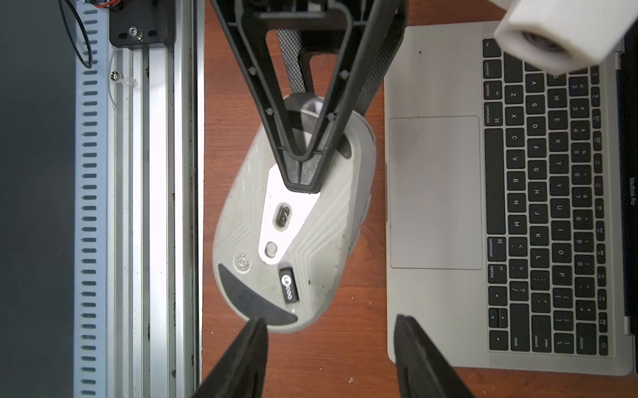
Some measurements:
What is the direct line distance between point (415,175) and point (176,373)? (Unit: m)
0.320 m.
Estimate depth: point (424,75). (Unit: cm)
25.2 cm.
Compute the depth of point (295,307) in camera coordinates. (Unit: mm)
130 mm.
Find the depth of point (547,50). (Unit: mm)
88 mm.
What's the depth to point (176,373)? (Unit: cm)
31.5 cm.
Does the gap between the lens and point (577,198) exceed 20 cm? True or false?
True.
